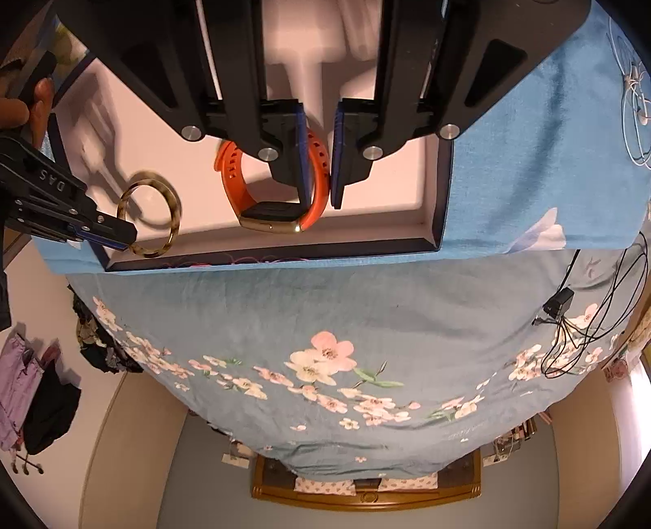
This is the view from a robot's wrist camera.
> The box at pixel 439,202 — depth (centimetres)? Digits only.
12.3
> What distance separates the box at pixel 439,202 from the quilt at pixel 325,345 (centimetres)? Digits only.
27.7
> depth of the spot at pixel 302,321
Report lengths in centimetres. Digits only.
33.5
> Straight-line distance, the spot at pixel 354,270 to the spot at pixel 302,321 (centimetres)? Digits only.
9.9
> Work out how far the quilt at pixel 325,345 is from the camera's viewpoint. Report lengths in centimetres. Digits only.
34.8
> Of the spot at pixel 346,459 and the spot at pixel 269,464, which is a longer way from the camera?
spot at pixel 269,464
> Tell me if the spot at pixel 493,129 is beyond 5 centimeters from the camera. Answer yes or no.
yes
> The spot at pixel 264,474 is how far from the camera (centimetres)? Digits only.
140.8
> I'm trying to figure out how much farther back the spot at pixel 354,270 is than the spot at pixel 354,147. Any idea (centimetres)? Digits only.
24.0
